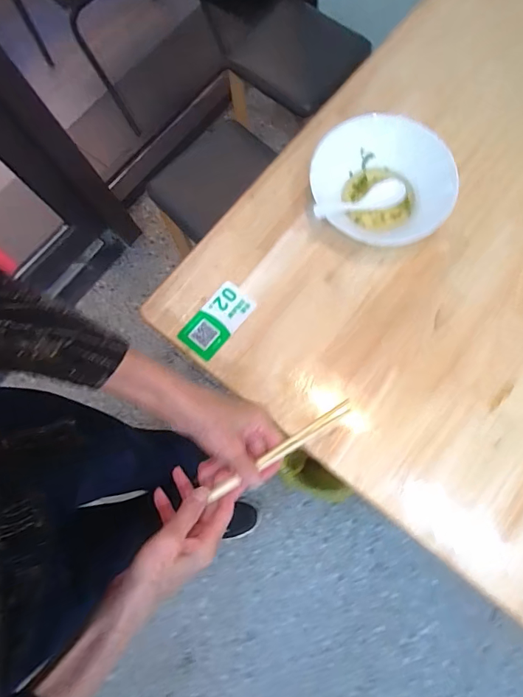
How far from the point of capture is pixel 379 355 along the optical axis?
1.914 feet

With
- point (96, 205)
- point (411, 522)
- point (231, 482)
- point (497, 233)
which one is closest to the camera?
point (231, 482)

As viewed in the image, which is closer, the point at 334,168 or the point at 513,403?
the point at 513,403

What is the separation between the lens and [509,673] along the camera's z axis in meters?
1.071

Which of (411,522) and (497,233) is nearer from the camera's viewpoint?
(411,522)

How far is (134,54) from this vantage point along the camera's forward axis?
1681 mm

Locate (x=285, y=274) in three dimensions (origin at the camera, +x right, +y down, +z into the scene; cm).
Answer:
(3.8, -10.9, 62.7)

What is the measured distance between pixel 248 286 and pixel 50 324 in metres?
0.297

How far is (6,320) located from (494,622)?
1336 millimetres

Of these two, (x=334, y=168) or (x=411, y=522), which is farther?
(x=334, y=168)

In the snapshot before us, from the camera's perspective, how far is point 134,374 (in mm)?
420

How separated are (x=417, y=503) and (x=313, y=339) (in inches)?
9.95

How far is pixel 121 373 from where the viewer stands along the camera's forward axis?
1.368ft

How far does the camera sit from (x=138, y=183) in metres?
1.453

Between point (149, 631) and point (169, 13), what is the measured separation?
1.974 meters

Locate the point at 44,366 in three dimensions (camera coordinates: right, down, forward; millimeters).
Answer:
(-194, 16, 415)

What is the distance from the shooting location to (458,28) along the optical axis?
0.670 metres

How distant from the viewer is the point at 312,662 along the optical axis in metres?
1.140

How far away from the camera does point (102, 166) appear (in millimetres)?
1576

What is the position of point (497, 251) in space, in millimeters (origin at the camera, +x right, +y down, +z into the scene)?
(350, -144, 597)

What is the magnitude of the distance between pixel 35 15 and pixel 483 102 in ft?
4.690

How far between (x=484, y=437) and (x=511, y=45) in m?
0.641

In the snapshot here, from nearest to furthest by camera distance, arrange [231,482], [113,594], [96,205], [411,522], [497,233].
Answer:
[113,594], [231,482], [411,522], [497,233], [96,205]
